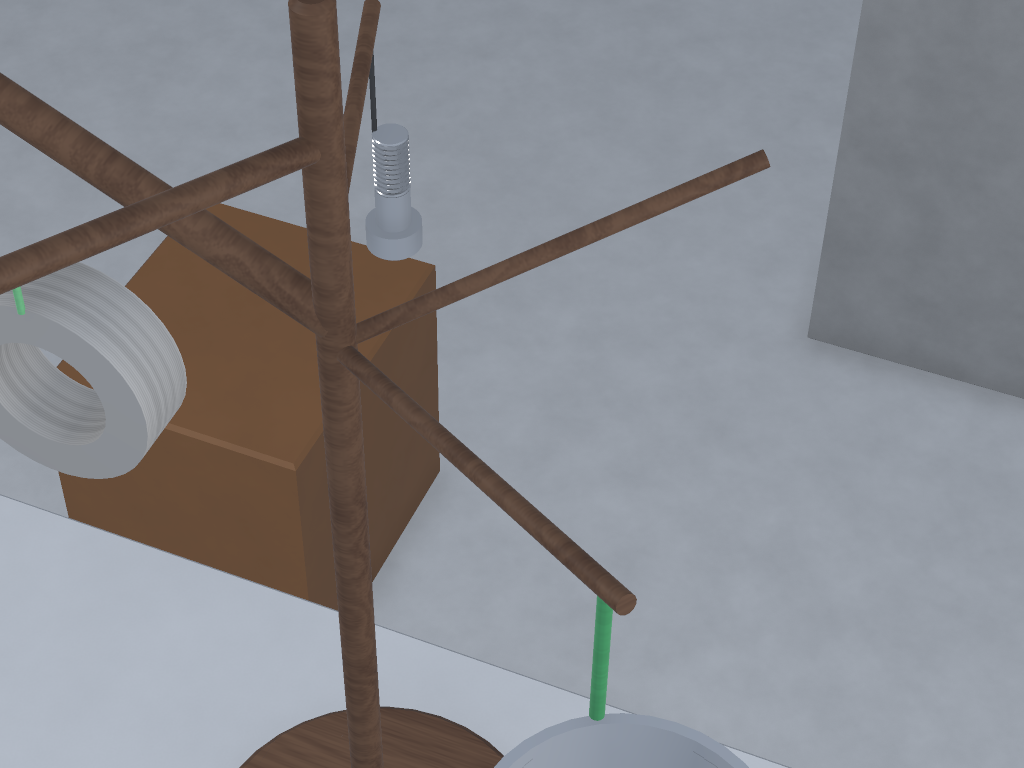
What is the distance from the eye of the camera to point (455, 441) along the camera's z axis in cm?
49.3

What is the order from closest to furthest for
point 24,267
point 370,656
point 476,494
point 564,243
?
point 24,267
point 564,243
point 370,656
point 476,494

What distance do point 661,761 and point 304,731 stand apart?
0.307 meters

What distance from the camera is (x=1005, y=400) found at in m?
2.151

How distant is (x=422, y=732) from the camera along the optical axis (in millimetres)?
762

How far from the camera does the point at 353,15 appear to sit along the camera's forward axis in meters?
2.674

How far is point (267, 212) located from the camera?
2.369 meters

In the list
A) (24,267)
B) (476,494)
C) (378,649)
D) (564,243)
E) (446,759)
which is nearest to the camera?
(24,267)

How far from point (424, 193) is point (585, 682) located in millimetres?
769

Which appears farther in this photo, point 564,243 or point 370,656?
point 370,656

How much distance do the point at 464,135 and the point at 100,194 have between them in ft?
1.534

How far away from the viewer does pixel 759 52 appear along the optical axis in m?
2.622

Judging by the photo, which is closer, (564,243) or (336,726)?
(564,243)

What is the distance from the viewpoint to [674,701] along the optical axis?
1.855 metres

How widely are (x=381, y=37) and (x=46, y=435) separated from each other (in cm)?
222.8

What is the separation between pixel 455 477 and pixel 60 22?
101.4 centimetres

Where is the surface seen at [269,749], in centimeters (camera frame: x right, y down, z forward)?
(-9.5, 14.3, 75.5)

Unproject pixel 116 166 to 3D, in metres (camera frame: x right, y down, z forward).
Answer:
(-0.108, -0.059, 0.526)

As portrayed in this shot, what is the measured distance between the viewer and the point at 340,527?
0.590m

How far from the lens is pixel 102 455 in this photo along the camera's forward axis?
45.9cm

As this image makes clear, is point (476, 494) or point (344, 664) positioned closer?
point (344, 664)

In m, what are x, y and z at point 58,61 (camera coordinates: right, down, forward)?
(-0.610, -0.434, 2.588)
